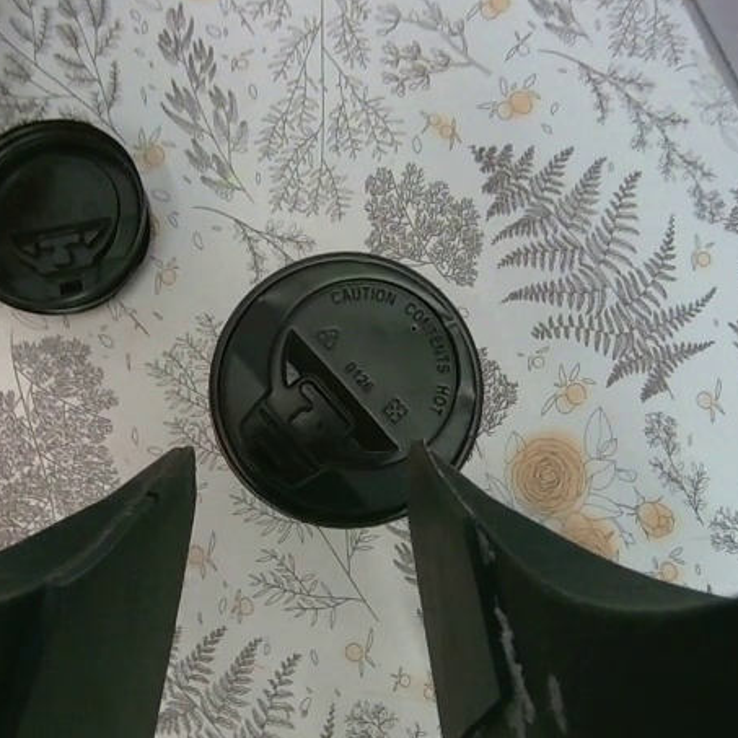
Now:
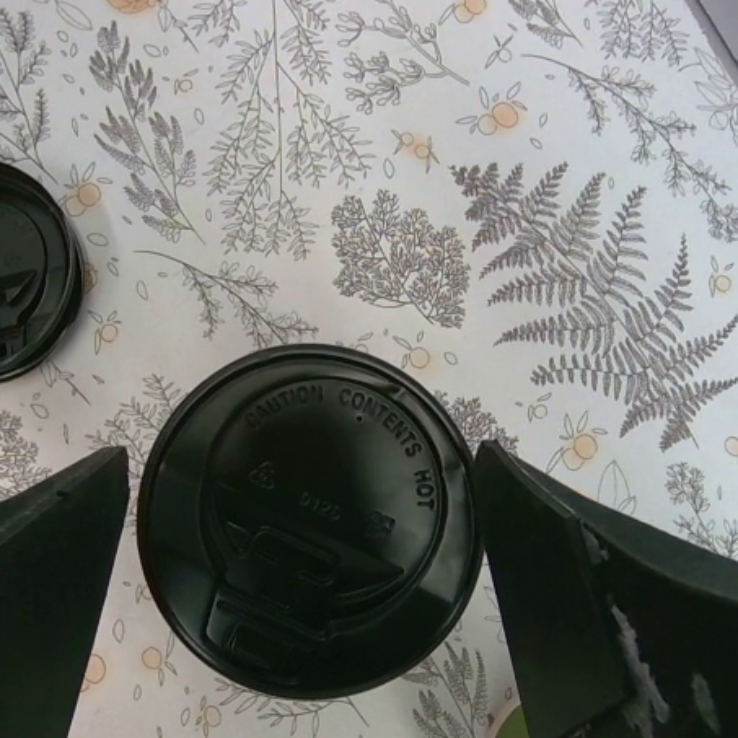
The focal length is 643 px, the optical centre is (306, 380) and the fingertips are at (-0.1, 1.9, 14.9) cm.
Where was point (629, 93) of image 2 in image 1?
[631, 88]
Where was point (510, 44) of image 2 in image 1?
[529, 40]
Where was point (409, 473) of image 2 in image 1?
[433, 383]
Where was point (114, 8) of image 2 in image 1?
out of view
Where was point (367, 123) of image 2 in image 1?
[399, 104]
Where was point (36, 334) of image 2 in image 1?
[108, 274]
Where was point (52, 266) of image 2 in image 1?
[124, 215]
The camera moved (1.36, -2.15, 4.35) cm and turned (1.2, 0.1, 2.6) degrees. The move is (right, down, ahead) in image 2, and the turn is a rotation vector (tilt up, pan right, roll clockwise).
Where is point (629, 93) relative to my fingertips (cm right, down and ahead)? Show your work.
Match in image 1: (631, 88)
Lens distortion: small
Corrected for the turn = (631, 88) rotated by (-1.2, -0.1, -2.6) degrees = (613, 90)
Shift in x = 613 - 629 = -16 px
Pixels from centre = 613 - 306 = 307 px
Depth = (focal length * move right - pixels from centre * move ahead) / shift = (643 * 1.36 - 307 * 4.35) / (-16) = (874.48 - 1335.45) / (-16) = -460.97 / (-16) = 28.8 cm
Right of the camera: about 14.6 cm
Down from the camera: about -13.1 cm
Offset = (right, down, depth) - fingertips = (14.6, -13.1, 28.8) - (-0.1, 1.9, 14.9) = (14.7, -15.0, 13.9) cm
Between the fingers? no
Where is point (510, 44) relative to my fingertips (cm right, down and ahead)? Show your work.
Match in image 1: (529, 40)
Lens distortion: small
Corrected for the turn = (529, 40) rotated by (-1.2, -0.1, -2.6) degrees = (510, 48)
Shift in y = 48 - 44 = 4 px, too small to triangulate
Estimated depth: about 30.0 cm
Right of the camera: about 9.6 cm
Down from the camera: about -15.9 cm
Offset = (right, down, depth) - fingertips = (9.6, -15.9, 30.0) - (-0.1, 1.9, 14.9) = (9.7, -17.8, 15.1) cm
Between the fingers? no
